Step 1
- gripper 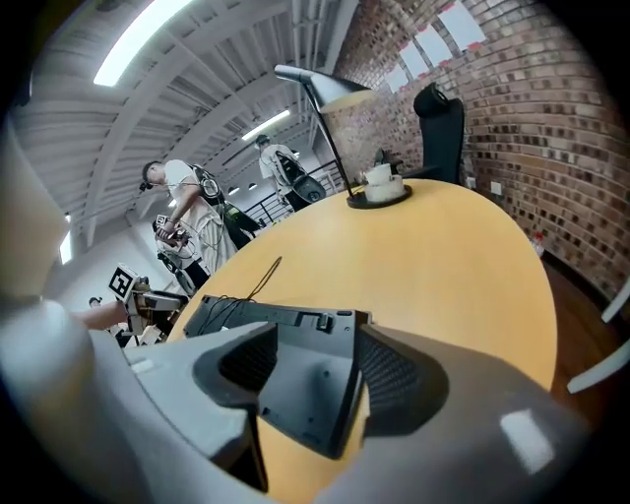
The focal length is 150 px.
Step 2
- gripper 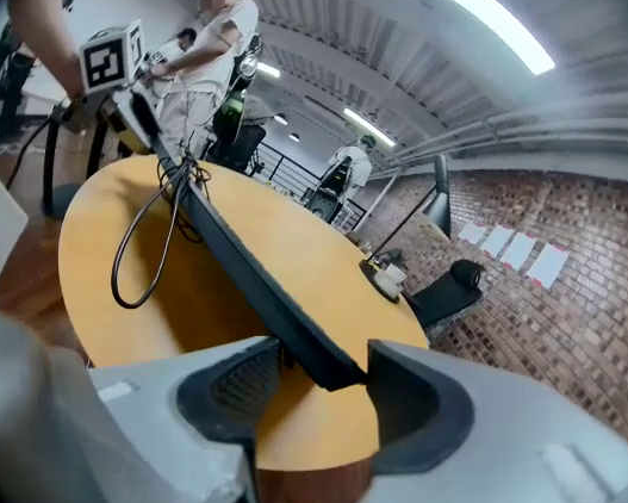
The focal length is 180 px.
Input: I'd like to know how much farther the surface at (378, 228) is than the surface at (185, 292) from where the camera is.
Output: 3.910 meters
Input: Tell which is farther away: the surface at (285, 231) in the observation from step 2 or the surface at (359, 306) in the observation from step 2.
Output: the surface at (285, 231) in the observation from step 2
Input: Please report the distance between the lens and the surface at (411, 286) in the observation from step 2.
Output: 2.011 meters
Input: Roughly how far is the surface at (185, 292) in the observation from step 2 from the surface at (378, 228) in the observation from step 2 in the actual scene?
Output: 4.295 meters
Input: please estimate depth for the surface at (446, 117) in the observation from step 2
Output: 2.088 meters
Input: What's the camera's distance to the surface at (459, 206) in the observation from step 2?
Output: 1.910 meters
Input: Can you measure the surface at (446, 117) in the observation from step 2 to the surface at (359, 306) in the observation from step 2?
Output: 3.522 meters
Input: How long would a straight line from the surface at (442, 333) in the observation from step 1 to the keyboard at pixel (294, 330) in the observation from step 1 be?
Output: 0.144 meters
